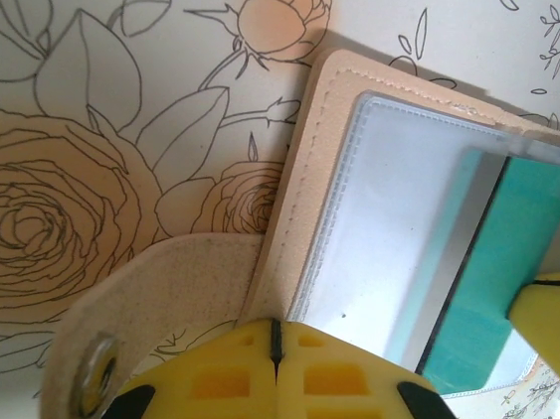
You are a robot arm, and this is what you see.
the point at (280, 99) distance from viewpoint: 0.075 metres
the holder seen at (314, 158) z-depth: 0.080 metres
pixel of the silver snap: (95, 372)
